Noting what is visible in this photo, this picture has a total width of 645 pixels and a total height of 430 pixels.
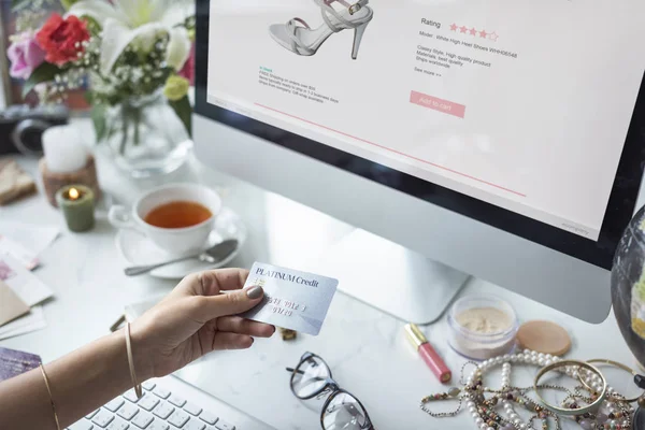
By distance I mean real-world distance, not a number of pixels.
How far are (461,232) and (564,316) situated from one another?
0.24 m

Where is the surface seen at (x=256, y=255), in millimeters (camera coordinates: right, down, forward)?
(-95, 58, 967)

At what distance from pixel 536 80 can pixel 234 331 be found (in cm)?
40

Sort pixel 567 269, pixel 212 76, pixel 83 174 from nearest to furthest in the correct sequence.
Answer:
pixel 567 269 < pixel 212 76 < pixel 83 174

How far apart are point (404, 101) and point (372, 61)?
5 centimetres

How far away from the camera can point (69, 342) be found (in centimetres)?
82

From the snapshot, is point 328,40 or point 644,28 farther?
point 328,40

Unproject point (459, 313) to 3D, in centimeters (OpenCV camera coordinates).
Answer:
(17, 12, 84)

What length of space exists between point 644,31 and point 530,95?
107 millimetres

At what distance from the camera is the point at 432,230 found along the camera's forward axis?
76cm

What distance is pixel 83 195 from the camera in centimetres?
100

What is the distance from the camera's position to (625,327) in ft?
2.03

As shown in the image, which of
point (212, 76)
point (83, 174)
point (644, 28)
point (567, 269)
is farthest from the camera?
point (83, 174)

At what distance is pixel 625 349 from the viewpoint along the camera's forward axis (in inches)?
32.5

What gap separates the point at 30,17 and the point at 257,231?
50cm

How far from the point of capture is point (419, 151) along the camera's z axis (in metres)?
0.71

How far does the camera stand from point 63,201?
981 mm

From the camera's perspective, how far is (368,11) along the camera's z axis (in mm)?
688

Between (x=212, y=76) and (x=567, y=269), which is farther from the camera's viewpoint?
(x=212, y=76)

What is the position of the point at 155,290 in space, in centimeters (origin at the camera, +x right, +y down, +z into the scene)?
(-22, 10, 90)

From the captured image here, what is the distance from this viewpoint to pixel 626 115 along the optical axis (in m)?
0.58

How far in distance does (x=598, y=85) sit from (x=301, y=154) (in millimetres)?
357

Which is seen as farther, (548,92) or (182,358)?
(182,358)
